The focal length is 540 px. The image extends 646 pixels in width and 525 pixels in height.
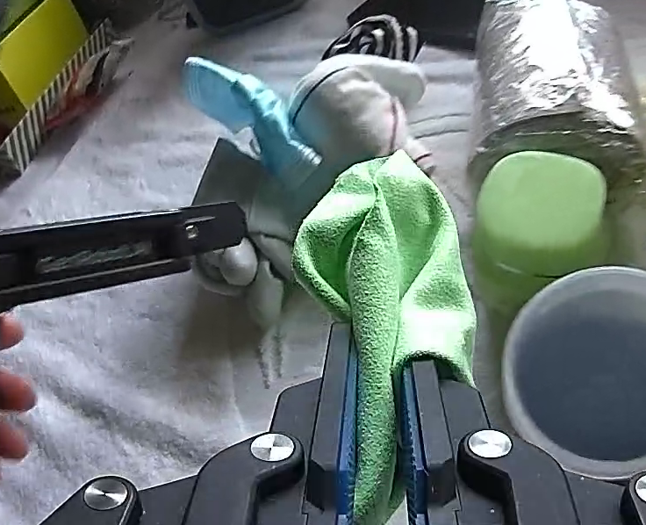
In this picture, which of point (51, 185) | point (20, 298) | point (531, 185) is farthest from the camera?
point (51, 185)

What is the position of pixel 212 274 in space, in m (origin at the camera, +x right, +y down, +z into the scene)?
(-0.053, 0.006, 0.256)

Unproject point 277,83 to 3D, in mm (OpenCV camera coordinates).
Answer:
(-35, -133, 390)

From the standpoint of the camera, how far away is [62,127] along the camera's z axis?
1.565ft

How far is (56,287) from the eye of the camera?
134mm

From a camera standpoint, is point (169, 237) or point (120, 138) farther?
point (120, 138)

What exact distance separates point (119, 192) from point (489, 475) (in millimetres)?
350

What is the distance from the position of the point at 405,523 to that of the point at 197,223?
0.139 m

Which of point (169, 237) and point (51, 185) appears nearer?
point (169, 237)

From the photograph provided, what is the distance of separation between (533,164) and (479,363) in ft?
0.281

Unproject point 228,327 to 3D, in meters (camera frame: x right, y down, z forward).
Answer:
(-0.048, 0.033, 0.271)

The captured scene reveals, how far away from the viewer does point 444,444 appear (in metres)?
0.082

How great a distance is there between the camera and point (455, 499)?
0.075 metres

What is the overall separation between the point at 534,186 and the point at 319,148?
0.346ft

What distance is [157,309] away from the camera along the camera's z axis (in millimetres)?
293

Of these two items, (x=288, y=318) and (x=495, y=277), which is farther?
(x=288, y=318)

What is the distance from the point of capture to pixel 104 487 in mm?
74

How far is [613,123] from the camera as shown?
0.196 m

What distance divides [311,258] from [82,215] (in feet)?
0.973

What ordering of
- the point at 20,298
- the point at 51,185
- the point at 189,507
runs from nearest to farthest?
the point at 189,507 < the point at 20,298 < the point at 51,185

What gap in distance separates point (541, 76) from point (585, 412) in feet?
0.487

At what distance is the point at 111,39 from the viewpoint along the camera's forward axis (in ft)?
1.837

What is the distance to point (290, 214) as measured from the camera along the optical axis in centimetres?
26.2
